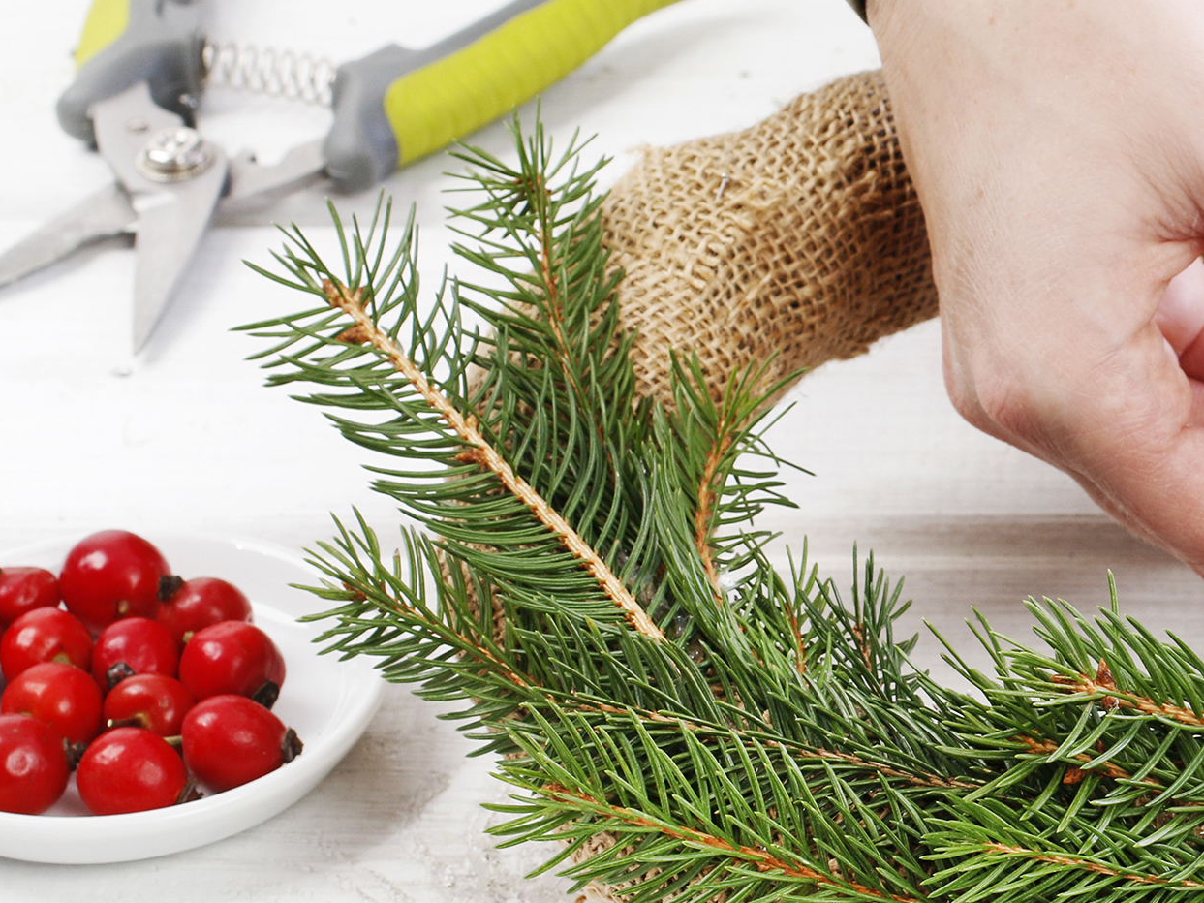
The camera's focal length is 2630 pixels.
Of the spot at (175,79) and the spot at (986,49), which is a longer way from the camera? The spot at (175,79).
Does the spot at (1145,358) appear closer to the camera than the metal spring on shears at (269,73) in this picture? Yes.
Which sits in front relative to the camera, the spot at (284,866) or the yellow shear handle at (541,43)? The spot at (284,866).
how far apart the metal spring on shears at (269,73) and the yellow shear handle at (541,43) Roughly 0.063 meters.
